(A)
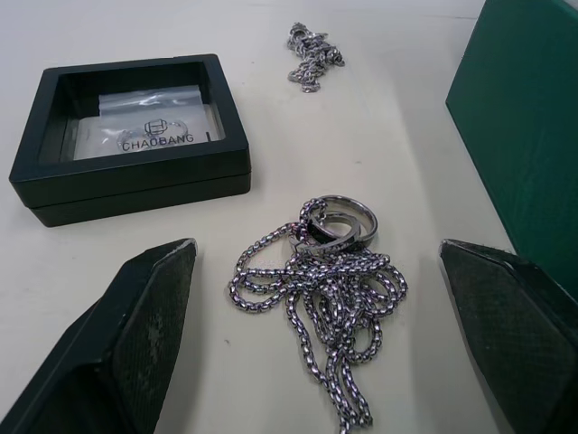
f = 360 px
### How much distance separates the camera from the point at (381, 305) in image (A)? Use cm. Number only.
9.9

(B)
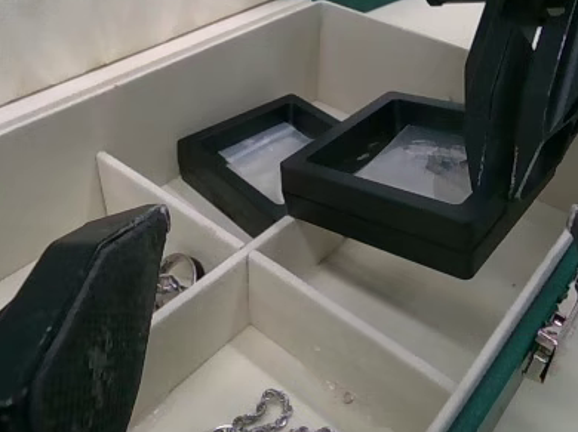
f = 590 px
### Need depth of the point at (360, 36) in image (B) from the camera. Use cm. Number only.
27.9

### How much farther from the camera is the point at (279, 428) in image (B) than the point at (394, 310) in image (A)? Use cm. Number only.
8.0

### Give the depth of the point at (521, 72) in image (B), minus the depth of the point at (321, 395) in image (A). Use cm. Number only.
7.5

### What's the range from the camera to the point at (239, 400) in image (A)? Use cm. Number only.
8.3

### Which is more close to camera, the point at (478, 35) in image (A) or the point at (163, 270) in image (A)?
point at (163, 270) in image (A)

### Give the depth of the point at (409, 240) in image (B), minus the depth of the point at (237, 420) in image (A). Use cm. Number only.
8.7

